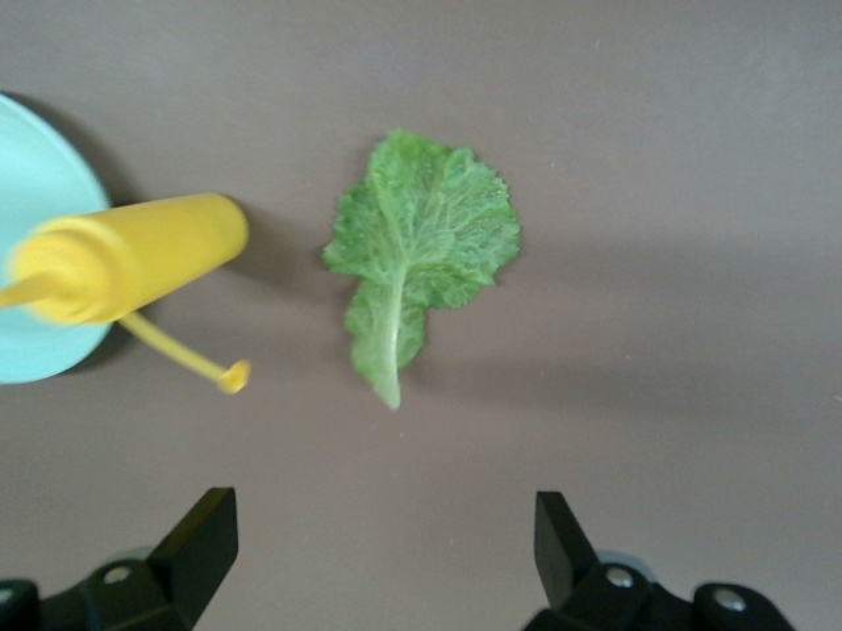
### Can you tell me how I should move the hand, sideways, vertically and forward or back, to get to the lettuce leaf?
[A] 1 inch right, 4 inches up and 7 inches forward
[B] 1 inch right, 4 inches down and 7 inches forward
[A] 1 inch right, 4 inches up and 7 inches forward

### How should I move — left/right, up/down — so the gripper aims at the mint-green plate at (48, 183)?
[A] 9 inches left and 5 inches up
[B] 9 inches right and 5 inches down
[C] 9 inches right and 5 inches up
[D] 9 inches left and 5 inches down
[A] 9 inches left and 5 inches up

### does the gripper need to shift right to line up with the yellow squeeze bottle
[A] No
[B] Yes
[A] No

### Tell me whether the hand should shift up or down, as the wrist camera sees it, to point at the yellow squeeze bottle.
[A] up
[B] down
[A] up

### After going 4.9 inches forward, am I still short of the mint-green plate?
[A] Yes
[B] No
[A] Yes

### How far in front of the end effector tip, along its axis, is the yellow squeeze bottle?
[A] 4 inches
[B] 2 inches
[C] 3 inches
[D] 5 inches
[B] 2 inches

